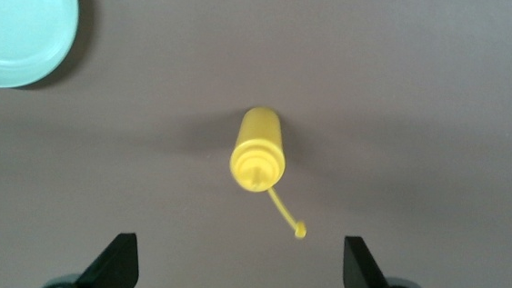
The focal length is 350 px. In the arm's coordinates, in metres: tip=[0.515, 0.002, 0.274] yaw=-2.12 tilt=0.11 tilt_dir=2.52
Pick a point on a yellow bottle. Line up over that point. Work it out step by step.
Yellow bottle: pixel (258, 146)
Going straight down, the gripper lands at: (253, 149)
Offset right in the image: about 0.005 m
Offset up in the image: about 0.002 m
Image right, in the arm's axes = (cos(yaw), sin(yaw)) = (cos(-2.12), sin(-2.12)) = (-0.522, -0.853)
Image up, in the arm's axes = (-sin(yaw), cos(yaw)) = (0.853, -0.522)
Move = offset right * image right + offset up * image up = 0.005 * (-0.522, -0.853) + 0.002 * (0.853, -0.522) = (-0.001, -0.005) m
New position = tip + move = (0.515, 0.002) + (-0.001, -0.005) = (0.514, -0.003) m
Length of the move = sqrt((-0.001)^2 + (-0.005)^2) = 0.005 m
Lined up before moving (within 0.02 m)? 0.005 < 0.02, so yes
